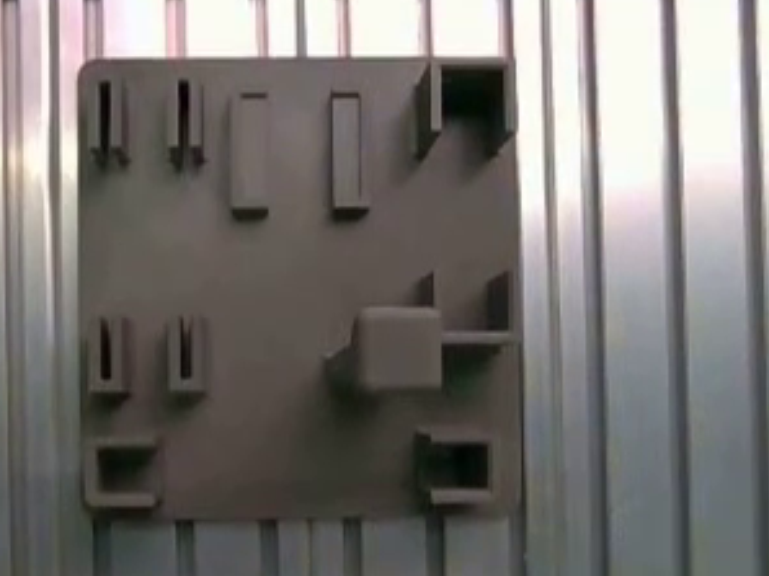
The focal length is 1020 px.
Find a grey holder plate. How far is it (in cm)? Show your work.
Position in the image: (303, 308)
Opposite edges: (299, 60), (299, 515)
Apparent size = 515 - 60 = 455 px
True size ~ 21.3 cm
Depth = focal length * true size / apparent size = 1020 * 21.3 / 455 = 47.7 cm
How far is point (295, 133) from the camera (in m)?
0.48
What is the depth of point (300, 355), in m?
0.48
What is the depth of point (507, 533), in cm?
48.9
